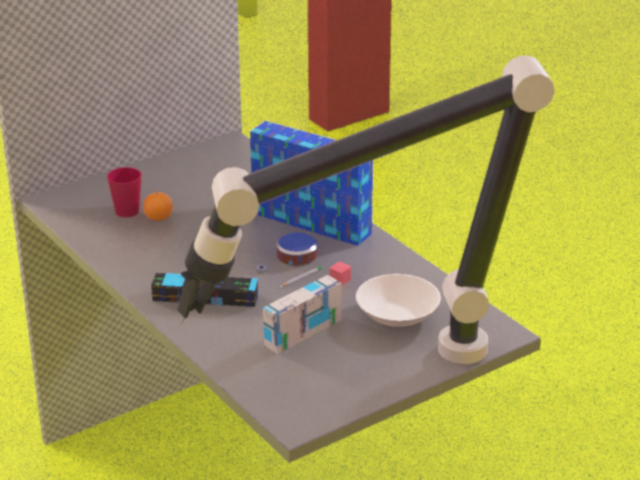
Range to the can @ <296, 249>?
Estimated at 9.9 ft.
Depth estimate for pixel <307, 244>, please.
I'd say 9.9 ft.
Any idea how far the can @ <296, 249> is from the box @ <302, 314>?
About 0.9 ft apart.
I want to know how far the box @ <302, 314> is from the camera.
It's about 9.0 ft away.
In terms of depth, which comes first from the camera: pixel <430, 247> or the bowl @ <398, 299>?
The bowl @ <398, 299>, by the look of it.
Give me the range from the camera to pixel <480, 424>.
Roughly 12.1 ft.
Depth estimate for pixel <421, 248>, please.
The camera is 14.5 ft from pixel <421, 248>.
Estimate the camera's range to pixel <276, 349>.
Its depth is about 9.0 ft.
